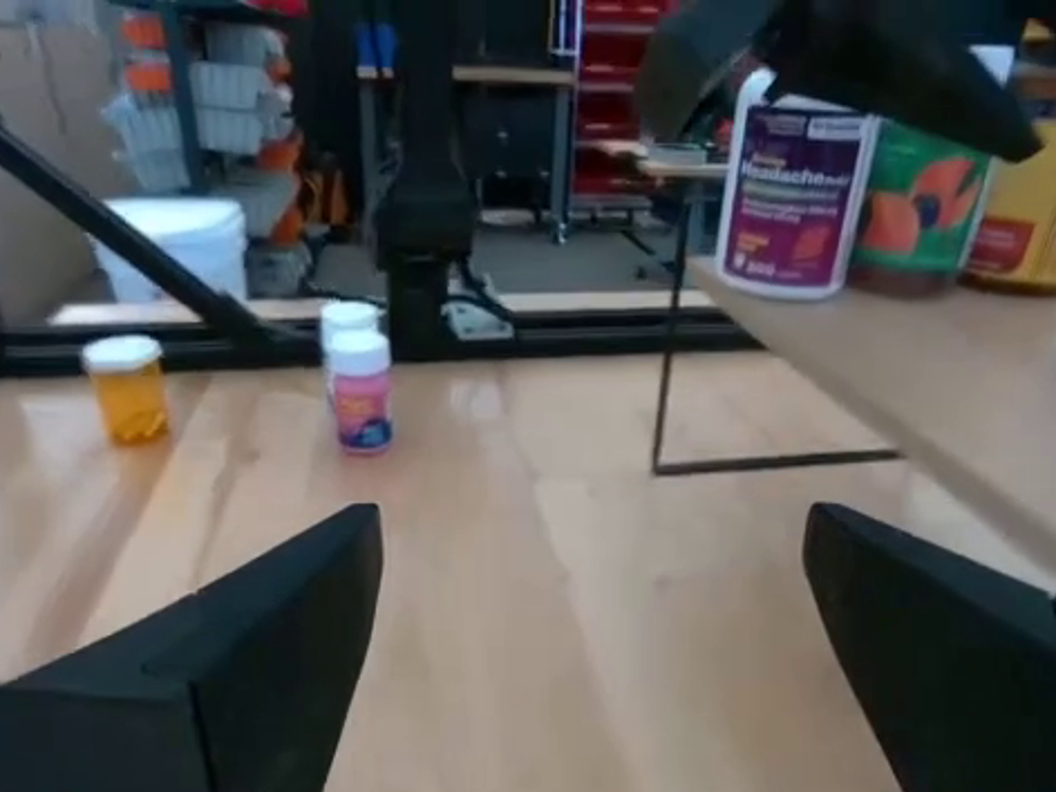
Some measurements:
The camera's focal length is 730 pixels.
Does the width of the bottle @ (356, 347) exceed 2 in? (Y/N)
Answer:
N
How long is the bottle @ (356, 347) please? I need it in inches. Round it.
Answer:
About 3 in
Find the distance between the purple label @ (799, 142) and the bottle @ (356, 347). I need it in inches. Round it.
Answer:
About 11 in
